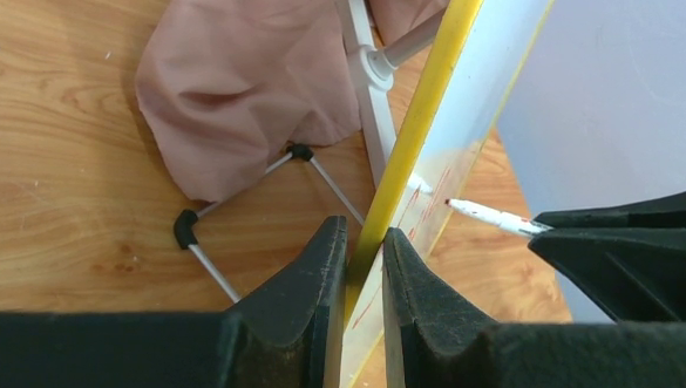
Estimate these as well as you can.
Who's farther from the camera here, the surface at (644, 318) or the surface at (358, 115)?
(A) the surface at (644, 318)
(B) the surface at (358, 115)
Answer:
B
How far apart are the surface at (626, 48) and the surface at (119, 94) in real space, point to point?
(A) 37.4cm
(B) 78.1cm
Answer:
B
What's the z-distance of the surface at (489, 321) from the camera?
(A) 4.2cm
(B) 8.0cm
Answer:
B
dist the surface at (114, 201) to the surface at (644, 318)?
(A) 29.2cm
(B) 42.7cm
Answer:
A
